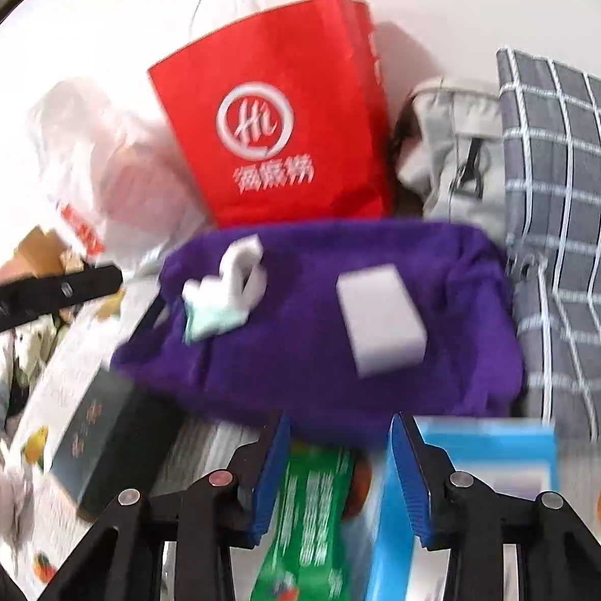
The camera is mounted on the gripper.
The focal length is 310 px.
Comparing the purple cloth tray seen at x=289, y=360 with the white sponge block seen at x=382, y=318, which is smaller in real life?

The white sponge block

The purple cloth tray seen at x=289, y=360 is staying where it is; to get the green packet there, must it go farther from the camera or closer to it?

Farther

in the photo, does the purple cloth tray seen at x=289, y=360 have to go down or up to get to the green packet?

Down

